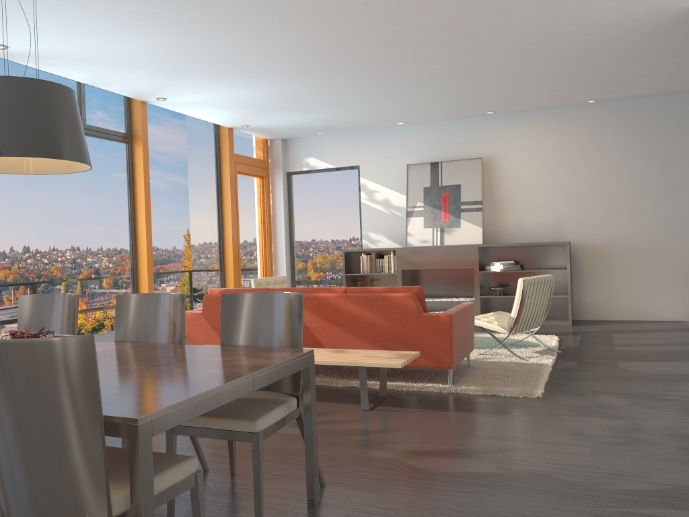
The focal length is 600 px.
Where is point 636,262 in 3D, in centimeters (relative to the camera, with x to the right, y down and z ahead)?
(416, 14, 849)

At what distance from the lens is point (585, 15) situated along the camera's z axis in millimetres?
5237

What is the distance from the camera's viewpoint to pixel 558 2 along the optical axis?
4935mm

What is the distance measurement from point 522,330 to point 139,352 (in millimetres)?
4183

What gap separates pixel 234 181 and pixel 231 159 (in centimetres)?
35

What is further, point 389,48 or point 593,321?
point 593,321

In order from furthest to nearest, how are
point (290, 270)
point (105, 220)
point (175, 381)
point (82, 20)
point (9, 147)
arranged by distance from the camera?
point (290, 270) > point (105, 220) > point (82, 20) > point (9, 147) > point (175, 381)

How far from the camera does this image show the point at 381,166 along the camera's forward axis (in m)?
9.93

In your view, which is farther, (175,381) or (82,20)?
(82,20)

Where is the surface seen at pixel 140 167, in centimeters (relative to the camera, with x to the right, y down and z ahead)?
(-260, -109, 760)

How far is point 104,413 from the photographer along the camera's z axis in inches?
70.1

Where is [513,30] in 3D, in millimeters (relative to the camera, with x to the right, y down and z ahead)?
(1569, -2072, 5555)

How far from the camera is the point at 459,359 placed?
497cm

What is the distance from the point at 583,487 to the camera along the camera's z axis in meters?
2.84

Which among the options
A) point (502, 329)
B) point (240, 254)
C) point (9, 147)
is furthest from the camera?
point (240, 254)

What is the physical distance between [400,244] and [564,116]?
3151mm

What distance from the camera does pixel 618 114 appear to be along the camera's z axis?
8535mm

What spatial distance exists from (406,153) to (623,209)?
3376 mm

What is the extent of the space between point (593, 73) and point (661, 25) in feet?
4.95

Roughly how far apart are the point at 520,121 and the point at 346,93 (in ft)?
9.90

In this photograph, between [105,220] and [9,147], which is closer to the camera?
[9,147]

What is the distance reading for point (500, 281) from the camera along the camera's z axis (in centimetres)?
907

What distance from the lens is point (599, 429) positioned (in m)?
3.70
